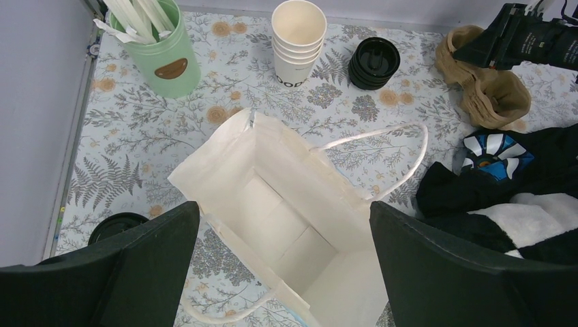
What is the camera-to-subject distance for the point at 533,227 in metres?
0.419

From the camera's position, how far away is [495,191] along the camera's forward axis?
50.8cm

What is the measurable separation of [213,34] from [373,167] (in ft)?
1.434

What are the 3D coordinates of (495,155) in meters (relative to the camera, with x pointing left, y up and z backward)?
(-0.390, 0.021, -0.552)

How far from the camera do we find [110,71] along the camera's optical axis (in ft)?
1.893

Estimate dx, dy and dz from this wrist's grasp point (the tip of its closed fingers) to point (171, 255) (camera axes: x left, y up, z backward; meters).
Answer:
(0.044, -0.016, 0.036)

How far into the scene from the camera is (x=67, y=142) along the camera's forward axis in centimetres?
55.8

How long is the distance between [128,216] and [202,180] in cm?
14.9

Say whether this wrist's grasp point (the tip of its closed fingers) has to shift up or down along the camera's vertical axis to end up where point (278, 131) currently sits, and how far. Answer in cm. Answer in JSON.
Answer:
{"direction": "up", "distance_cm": 5.6}

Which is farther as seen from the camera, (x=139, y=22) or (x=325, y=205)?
(x=139, y=22)

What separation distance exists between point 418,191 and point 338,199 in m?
0.298

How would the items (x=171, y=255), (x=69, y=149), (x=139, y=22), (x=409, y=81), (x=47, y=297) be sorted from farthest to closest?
1. (x=409, y=81)
2. (x=69, y=149)
3. (x=139, y=22)
4. (x=171, y=255)
5. (x=47, y=297)

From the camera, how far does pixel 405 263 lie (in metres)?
0.106

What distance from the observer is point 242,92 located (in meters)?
0.593

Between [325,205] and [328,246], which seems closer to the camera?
[325,205]

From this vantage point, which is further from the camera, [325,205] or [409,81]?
[409,81]

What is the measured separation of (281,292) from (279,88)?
1.427 ft

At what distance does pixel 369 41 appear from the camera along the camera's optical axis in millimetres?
579

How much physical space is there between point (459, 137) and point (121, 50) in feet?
2.373

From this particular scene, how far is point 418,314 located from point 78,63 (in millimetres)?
739

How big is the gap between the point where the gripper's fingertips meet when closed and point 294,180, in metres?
0.263

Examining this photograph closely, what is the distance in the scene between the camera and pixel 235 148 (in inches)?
13.44

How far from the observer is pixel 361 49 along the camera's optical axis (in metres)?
0.578

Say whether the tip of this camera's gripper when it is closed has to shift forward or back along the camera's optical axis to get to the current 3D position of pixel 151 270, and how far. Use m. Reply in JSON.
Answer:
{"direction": "back", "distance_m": 0.052}

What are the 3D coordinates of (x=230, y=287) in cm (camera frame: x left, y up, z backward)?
(10.2, -20.4, -49.4)

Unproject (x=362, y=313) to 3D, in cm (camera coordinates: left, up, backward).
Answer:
(-6.8, -13.6, -27.1)

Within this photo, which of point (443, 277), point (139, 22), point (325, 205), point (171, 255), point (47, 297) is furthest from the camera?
point (139, 22)
